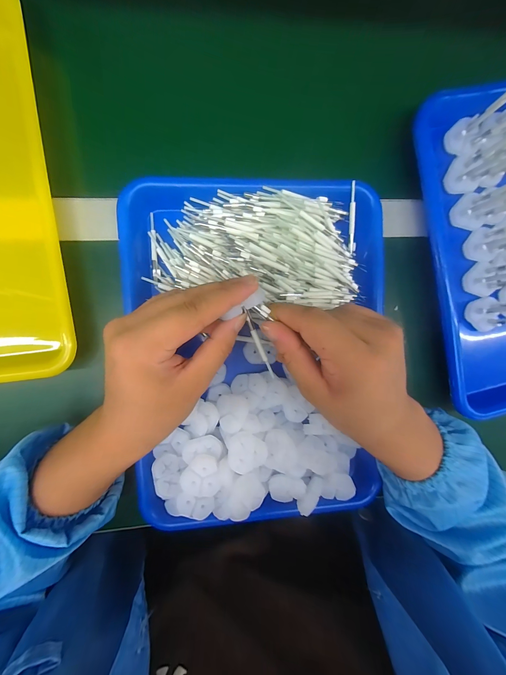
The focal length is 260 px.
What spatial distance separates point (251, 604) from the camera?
0.24 m

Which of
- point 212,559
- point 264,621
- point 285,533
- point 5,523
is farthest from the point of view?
point 285,533

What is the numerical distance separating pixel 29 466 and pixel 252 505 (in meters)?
0.18

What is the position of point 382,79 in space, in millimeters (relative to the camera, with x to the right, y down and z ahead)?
(292, -583, 594)

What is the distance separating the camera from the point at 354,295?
0.859 feet

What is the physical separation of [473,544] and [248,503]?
193 mm

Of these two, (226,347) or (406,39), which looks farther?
(406,39)

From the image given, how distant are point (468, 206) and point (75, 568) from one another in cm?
52.6

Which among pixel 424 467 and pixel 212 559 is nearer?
pixel 424 467

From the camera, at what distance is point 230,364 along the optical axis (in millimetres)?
274

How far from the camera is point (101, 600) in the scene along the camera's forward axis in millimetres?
221

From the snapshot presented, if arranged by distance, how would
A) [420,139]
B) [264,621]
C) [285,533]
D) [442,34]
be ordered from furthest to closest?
1. [442,34]
2. [285,533]
3. [420,139]
4. [264,621]

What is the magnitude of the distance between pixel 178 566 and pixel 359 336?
0.967 feet

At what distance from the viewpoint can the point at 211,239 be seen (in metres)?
0.24

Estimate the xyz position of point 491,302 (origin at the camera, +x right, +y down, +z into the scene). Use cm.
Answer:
(26.3, -3.9, 29.0)

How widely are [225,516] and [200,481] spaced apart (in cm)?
4.7

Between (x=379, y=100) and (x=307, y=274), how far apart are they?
2.152 ft

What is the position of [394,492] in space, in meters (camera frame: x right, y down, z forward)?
(0.130, 0.141, 0.240)

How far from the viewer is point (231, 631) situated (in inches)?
8.54

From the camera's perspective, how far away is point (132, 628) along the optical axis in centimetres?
19.4

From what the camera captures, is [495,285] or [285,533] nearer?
[495,285]

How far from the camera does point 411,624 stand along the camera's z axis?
0.640ft

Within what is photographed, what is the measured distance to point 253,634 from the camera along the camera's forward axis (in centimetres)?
21.7
